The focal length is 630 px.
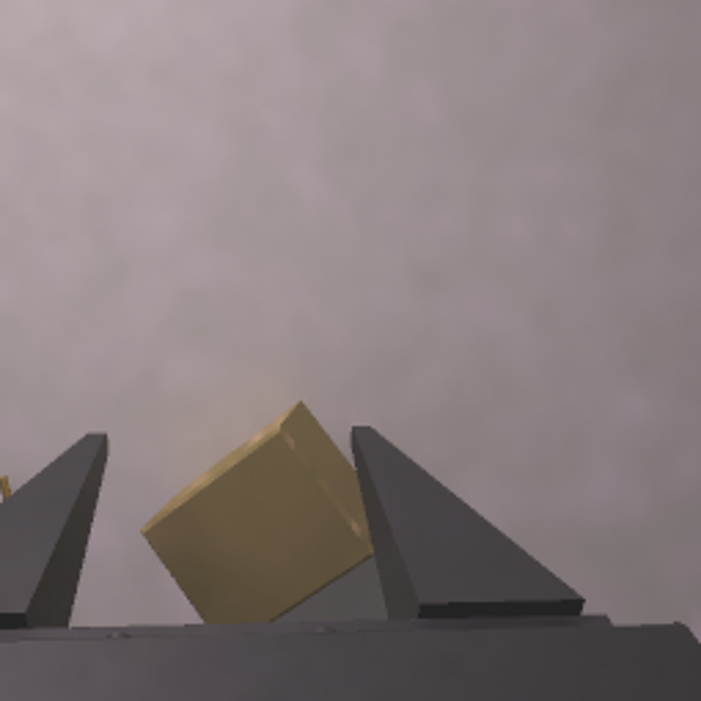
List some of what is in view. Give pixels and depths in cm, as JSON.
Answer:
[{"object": "block", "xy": [265, 526], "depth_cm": 18.3}]

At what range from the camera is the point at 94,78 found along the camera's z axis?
20.5 cm

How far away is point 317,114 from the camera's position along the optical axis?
7.91 inches

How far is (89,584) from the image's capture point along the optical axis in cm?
23.1

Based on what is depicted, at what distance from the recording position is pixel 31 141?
210mm

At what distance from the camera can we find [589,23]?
7.56 inches
